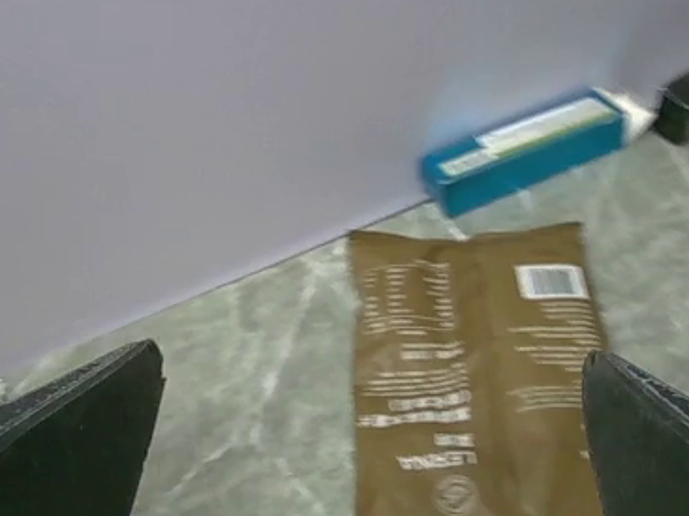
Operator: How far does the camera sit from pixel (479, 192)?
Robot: Approx. 64.8 cm
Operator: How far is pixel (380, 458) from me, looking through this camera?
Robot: Approx. 47.8 cm
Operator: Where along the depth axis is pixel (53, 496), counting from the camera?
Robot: Approx. 10.7 cm
